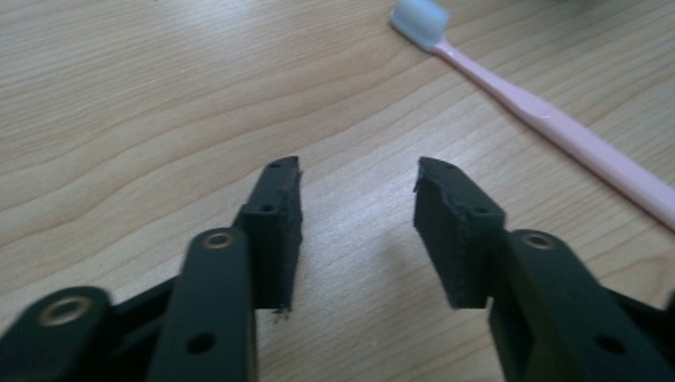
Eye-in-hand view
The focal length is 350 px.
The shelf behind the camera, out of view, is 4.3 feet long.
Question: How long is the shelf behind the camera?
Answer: 4.3 feet

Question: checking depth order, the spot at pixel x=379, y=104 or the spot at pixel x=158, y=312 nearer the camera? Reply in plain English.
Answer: Going with the spot at pixel x=158, y=312.

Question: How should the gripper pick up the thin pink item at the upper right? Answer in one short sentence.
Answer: Close the fingers gently across the middle of its handle, keeping clear of the head.

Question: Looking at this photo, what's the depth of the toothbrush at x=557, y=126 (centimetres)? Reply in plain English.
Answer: Maybe 14.2 centimeters.

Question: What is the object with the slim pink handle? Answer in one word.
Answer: Toothbrush

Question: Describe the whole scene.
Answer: Two black gripper fingers reach in from the bottom of the view, open and empty above a light wood-grain surface. A toothbrush with a pink handle and a pale blue head lies diagonally at the upper right. A small part of something dark shows at the top edge, but it can't be made out.

